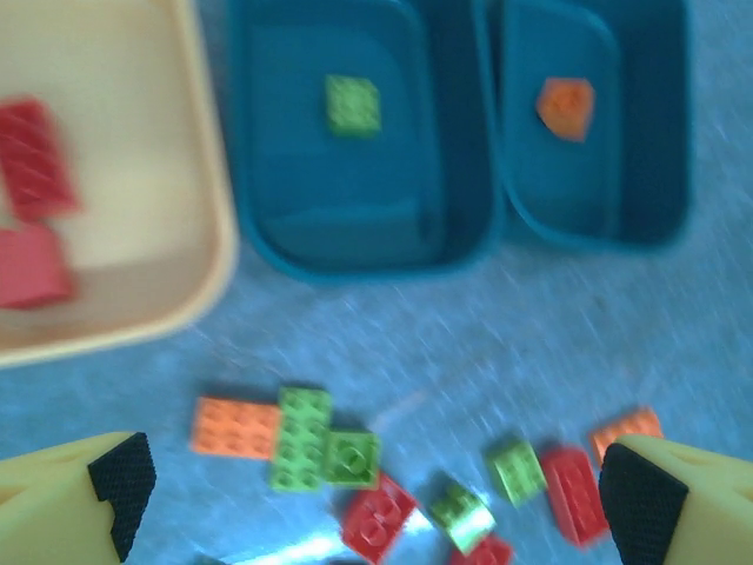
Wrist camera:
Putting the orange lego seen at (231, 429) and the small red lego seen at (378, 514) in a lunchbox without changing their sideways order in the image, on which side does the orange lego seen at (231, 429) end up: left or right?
left
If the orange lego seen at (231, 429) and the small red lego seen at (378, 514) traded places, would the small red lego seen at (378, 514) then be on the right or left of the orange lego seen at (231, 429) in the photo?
left
